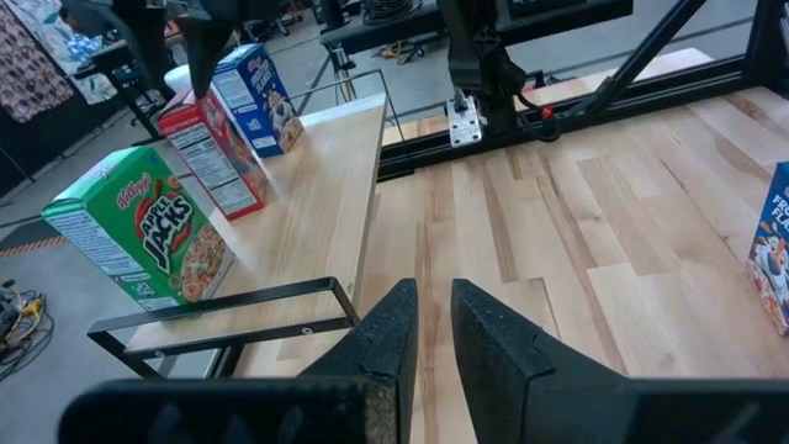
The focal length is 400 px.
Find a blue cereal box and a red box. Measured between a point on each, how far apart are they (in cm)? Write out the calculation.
Blue cereal box: at (248, 85), depth ≈ 46.3 cm
Red box: at (199, 128), depth ≈ 36.4 cm
Difference across the image ≈ 7.5 cm
Depth difference = 46.3 - 36.4 = 9.9 cm
Total distance = sqrt(difference across the image^2 + depth difference^2) = sqrt(7.5^2 + 9.9^2) = 12.4 cm
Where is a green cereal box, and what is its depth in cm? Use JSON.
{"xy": [127, 216], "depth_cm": 27.3}
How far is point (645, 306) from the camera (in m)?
0.37
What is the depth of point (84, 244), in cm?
26.8
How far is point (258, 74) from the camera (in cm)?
48.1
